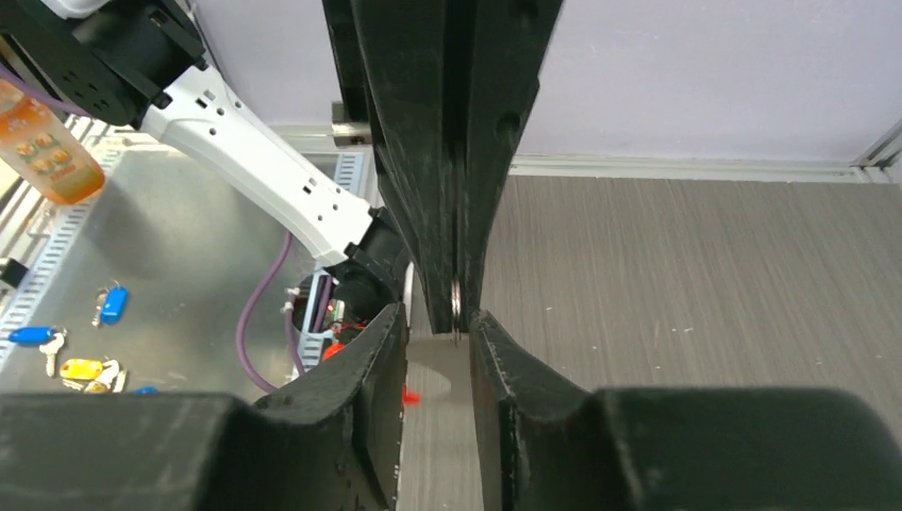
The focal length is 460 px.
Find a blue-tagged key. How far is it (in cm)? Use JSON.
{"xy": [117, 295], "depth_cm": 56.6}
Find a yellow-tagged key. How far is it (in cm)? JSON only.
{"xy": [80, 367], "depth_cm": 51.5}
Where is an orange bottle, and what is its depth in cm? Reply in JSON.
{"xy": [42, 151], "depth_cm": 56.9}
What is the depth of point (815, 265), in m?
0.593
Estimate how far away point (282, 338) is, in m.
0.542
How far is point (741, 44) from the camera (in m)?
0.588
